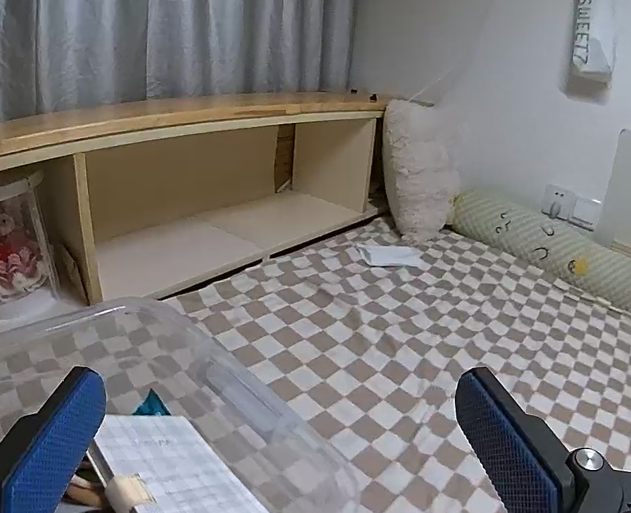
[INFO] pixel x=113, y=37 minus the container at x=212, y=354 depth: 15 inches
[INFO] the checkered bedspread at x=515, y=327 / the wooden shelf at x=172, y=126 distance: 28 inches
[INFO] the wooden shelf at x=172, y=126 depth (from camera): 22 inches
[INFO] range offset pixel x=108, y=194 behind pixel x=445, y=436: 10 inches
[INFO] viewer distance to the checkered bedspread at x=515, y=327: 29 inches
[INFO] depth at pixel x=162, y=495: 8 inches
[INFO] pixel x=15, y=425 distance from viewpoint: 3 inches
